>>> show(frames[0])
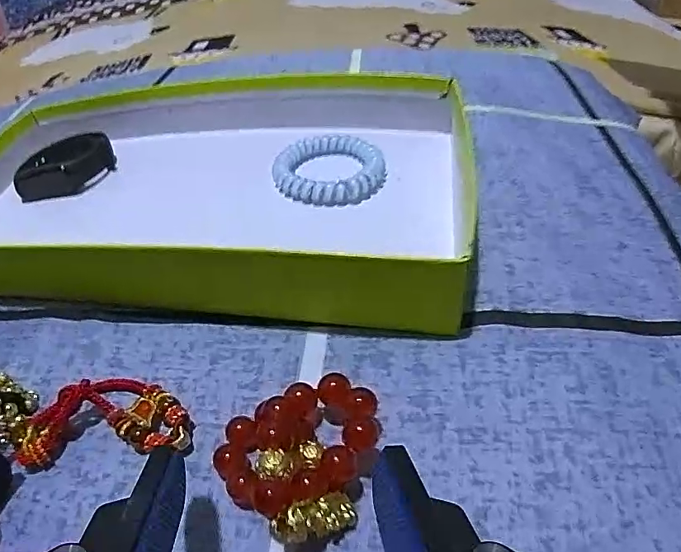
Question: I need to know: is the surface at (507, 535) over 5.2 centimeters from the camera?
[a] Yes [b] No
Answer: [a] Yes

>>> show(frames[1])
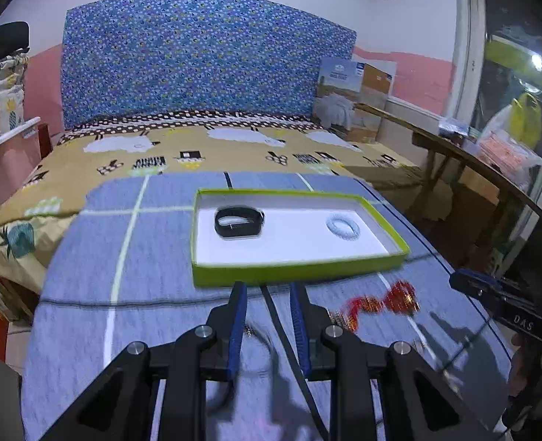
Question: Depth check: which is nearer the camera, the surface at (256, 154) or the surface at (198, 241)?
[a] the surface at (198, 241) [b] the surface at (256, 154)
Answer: [a] the surface at (198, 241)

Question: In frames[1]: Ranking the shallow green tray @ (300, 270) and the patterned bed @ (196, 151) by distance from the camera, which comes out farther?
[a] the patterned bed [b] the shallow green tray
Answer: [a] the patterned bed

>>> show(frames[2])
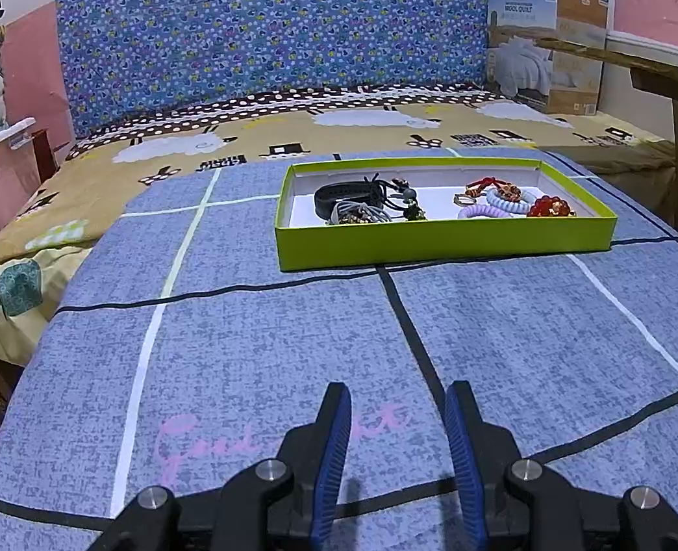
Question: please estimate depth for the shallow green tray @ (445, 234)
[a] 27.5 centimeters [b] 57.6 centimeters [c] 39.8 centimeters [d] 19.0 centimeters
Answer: [a] 27.5 centimeters

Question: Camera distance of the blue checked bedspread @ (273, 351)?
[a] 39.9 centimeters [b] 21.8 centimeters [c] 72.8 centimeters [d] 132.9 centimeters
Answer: [b] 21.8 centimeters

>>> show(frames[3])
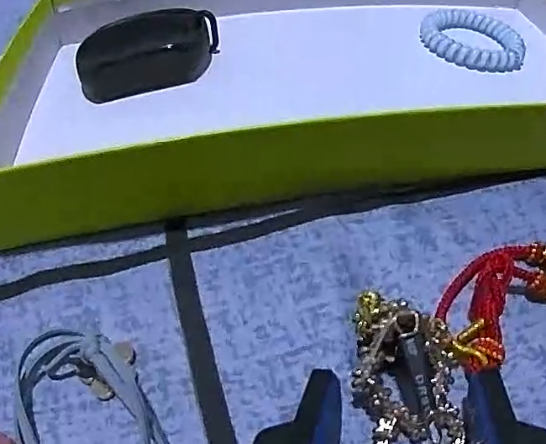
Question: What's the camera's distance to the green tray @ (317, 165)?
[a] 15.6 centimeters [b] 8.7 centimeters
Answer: [a] 15.6 centimeters

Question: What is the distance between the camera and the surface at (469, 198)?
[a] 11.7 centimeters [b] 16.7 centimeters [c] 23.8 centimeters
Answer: [b] 16.7 centimeters

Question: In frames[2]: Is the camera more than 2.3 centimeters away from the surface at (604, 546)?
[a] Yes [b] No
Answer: [a] Yes

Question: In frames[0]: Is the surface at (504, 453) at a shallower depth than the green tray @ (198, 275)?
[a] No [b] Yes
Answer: [b] Yes

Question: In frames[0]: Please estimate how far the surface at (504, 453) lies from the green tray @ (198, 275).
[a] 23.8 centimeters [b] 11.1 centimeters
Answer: [b] 11.1 centimeters

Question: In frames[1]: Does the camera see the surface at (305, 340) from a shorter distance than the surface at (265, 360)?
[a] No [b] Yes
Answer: [b] Yes

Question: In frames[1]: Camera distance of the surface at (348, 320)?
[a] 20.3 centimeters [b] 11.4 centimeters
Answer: [a] 20.3 centimeters

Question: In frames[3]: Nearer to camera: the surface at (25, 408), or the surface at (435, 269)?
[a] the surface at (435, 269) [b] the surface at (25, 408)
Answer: [b] the surface at (25, 408)

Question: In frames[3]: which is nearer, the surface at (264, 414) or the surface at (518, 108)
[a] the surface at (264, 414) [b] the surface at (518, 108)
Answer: [a] the surface at (264, 414)

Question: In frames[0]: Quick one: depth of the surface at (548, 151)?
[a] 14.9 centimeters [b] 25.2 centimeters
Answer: [b] 25.2 centimeters

